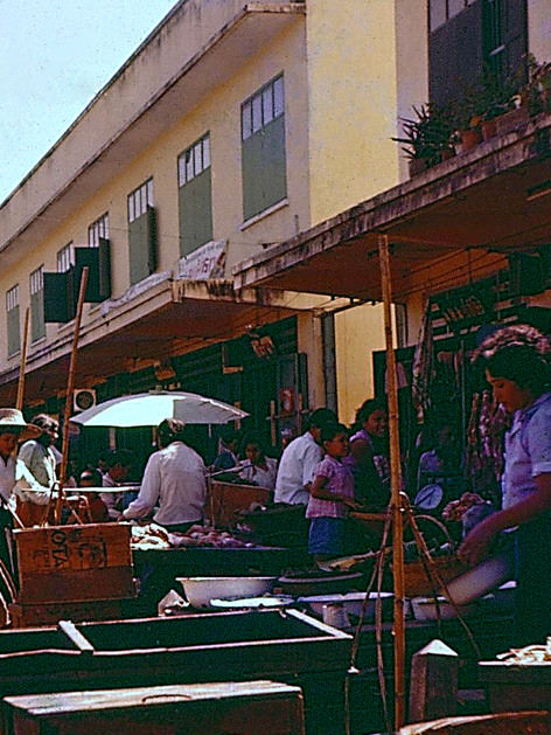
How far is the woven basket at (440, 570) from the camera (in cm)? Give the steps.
Opposite edges: (404, 578), (467, 567)
Real size ≈ 32.8 cm
Size in pixels = √((467 - 404)² + (578 - 567)²) = 64 px
Focal length ≈ 1290 px
Distance = focal length × real size / size in pixels = 1290 × 32.8 / 64 = 661.1 cm
